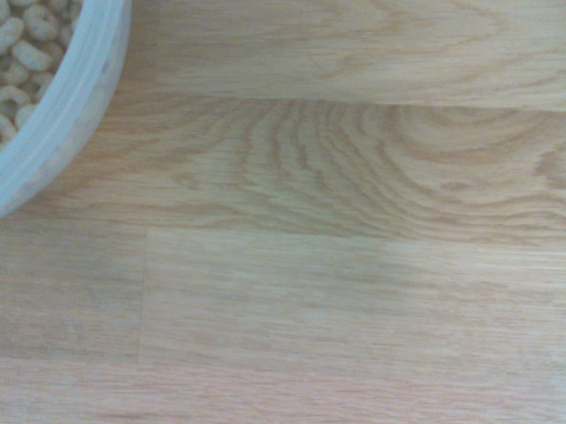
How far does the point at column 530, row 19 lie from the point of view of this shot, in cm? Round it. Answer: It's about 20 cm away.
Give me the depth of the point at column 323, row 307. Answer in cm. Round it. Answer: Looks like 19 cm.
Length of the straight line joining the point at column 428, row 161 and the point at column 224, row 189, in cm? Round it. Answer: I'd say 8 cm.
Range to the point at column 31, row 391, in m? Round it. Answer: It's about 0.19 m away.
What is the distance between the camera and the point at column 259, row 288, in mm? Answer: It's about 193 mm away.
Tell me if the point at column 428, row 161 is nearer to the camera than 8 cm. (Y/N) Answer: N
